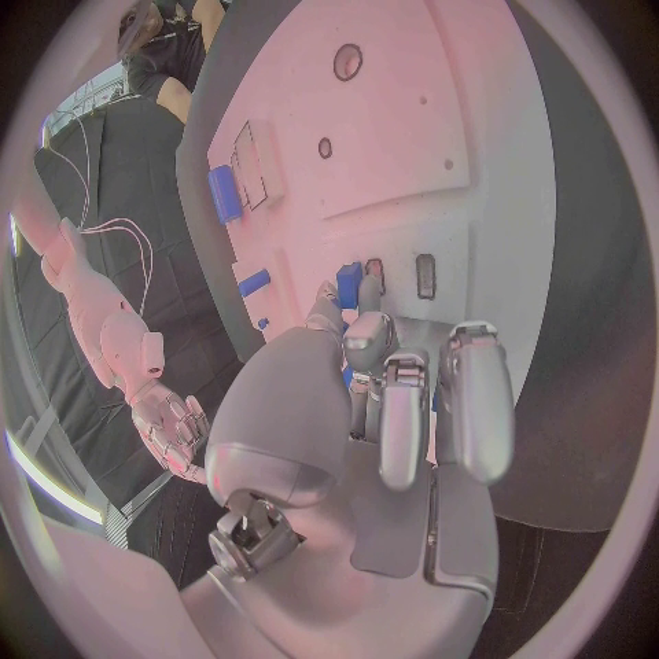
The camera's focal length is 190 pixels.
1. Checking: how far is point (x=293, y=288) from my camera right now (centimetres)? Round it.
22 cm
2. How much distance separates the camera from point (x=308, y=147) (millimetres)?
118 mm
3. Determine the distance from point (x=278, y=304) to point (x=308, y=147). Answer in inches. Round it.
6 in
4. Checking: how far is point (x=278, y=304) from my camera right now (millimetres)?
237 mm
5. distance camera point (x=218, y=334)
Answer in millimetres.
1111 mm
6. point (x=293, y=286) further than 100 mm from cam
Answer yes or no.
yes
